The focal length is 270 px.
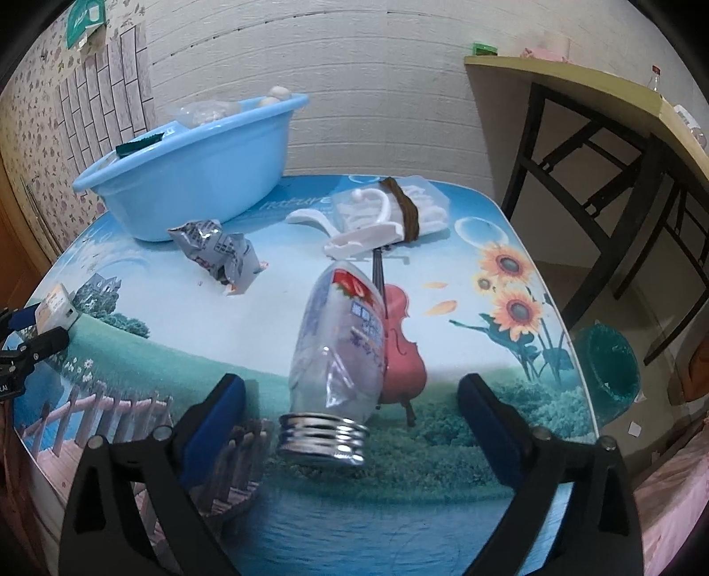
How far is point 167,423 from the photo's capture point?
10.0 cm

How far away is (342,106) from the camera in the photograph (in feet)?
1.890

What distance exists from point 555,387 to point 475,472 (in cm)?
6.7

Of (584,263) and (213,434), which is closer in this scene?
(213,434)

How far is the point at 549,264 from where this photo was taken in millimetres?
914

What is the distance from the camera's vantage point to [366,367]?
99 mm

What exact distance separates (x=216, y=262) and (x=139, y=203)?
0.306 ft

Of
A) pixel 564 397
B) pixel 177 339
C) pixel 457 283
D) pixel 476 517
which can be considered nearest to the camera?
pixel 476 517

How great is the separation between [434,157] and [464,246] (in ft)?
2.000

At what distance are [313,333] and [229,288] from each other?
89 mm

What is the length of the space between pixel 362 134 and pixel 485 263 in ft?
2.033

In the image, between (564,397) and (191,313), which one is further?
(191,313)

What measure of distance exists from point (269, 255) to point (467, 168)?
0.719m

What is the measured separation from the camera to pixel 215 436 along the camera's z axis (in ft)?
0.246

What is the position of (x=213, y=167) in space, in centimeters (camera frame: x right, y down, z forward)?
(-9.9, -9.4, 16.0)

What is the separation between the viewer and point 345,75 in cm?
50.9

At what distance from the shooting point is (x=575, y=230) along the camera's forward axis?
0.757m

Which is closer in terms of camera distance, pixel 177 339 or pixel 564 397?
pixel 564 397

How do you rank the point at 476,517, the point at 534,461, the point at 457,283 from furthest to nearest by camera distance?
the point at 457,283, the point at 476,517, the point at 534,461

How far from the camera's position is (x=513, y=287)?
0.162 metres

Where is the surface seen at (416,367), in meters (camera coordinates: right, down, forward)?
(0.031, 0.033, 0.126)

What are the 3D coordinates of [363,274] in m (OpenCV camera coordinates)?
(0.006, -0.012, 0.135)

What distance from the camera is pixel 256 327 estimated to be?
5.60 inches
